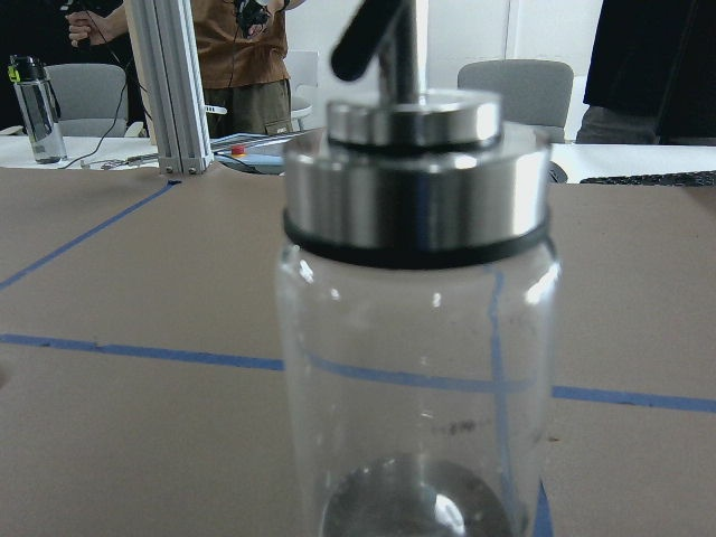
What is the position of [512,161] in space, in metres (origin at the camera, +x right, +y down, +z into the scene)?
(0.030, -0.021, 0.102)

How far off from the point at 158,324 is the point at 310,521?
0.696 feet

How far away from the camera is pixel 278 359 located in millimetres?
315

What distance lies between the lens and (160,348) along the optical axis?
0.329 meters

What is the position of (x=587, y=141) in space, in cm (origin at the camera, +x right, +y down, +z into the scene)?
(60.3, -33.1, 136.5)

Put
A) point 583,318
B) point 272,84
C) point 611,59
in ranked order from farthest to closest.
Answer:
1. point 272,84
2. point 611,59
3. point 583,318

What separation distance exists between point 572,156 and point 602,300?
0.859 m

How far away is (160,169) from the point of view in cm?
68.3

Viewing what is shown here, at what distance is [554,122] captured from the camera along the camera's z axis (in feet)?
6.646

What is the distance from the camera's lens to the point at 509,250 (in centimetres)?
11.5

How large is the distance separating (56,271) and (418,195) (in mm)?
436

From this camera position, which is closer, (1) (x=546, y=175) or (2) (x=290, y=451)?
(1) (x=546, y=175)

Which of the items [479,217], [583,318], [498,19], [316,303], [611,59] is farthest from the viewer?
[498,19]

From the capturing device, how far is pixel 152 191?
0.631 m

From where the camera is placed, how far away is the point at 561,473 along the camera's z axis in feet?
0.761

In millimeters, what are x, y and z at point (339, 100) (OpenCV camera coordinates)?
(-4, -31, 96)

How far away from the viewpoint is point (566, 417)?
0.264 meters

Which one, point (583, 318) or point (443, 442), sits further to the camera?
point (583, 318)

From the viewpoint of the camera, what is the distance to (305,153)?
0.095 meters

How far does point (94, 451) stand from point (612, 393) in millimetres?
268

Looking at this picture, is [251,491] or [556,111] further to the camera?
[556,111]

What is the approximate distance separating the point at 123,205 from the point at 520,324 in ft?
1.808

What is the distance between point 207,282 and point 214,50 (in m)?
1.354
